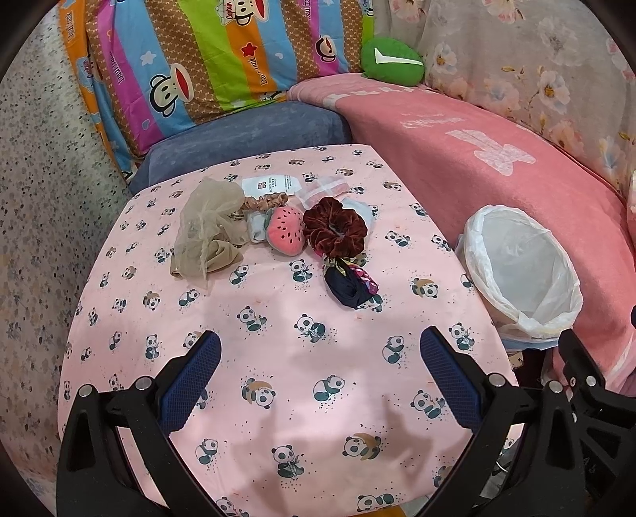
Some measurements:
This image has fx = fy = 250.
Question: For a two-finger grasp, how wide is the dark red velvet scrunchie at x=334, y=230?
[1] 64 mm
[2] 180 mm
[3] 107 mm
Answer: [1]

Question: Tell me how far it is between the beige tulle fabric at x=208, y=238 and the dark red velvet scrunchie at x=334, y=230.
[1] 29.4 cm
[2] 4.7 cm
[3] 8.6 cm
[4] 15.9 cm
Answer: [4]

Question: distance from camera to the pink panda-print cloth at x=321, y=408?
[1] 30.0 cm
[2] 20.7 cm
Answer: [2]

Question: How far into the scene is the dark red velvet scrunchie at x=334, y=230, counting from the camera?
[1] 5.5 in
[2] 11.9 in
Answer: [2]

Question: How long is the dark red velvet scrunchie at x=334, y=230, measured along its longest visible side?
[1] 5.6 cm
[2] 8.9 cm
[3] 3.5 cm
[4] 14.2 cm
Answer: [2]

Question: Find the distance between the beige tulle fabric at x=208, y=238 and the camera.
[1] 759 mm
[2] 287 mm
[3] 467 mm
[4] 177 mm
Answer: [2]

